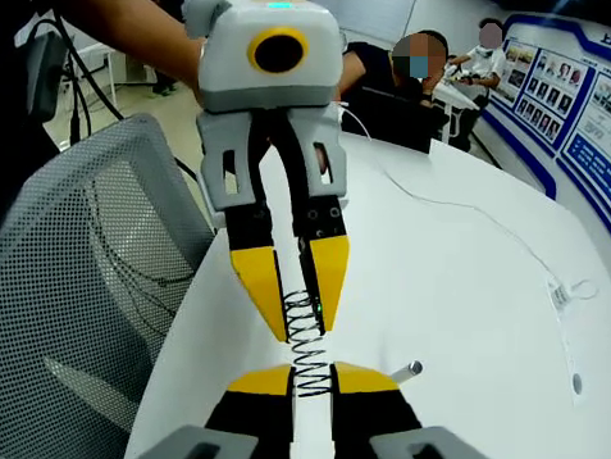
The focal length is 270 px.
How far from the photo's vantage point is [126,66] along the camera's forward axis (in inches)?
93.80

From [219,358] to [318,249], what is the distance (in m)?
0.153

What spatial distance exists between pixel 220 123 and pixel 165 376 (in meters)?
0.204

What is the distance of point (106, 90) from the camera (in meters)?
2.520

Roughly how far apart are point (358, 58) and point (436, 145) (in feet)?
1.739

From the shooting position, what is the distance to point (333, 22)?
0.099 metres

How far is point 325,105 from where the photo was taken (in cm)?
15.1

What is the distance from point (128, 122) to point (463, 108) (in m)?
2.441

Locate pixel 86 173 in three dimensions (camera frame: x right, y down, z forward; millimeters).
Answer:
(-184, -48, 167)

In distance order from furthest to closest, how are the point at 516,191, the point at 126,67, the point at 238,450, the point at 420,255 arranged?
1. the point at 126,67
2. the point at 516,191
3. the point at 420,255
4. the point at 238,450

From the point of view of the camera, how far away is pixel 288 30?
0.310ft

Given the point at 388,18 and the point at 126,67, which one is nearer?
the point at 126,67

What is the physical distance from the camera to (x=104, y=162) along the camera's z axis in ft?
0.592

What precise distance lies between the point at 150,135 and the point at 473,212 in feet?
1.773

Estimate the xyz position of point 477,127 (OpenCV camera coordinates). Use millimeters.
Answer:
(2830, -1727, 3596)

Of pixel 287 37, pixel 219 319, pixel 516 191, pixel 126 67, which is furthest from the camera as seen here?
pixel 126 67

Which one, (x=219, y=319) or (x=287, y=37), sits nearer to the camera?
(x=287, y=37)

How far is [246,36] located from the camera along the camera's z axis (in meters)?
0.095

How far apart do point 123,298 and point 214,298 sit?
0.096m

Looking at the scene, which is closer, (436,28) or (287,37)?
(287,37)

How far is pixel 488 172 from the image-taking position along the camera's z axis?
642 millimetres

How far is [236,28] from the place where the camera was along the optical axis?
91mm

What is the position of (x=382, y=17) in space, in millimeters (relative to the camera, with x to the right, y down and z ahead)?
(1155, -3332, 3121)
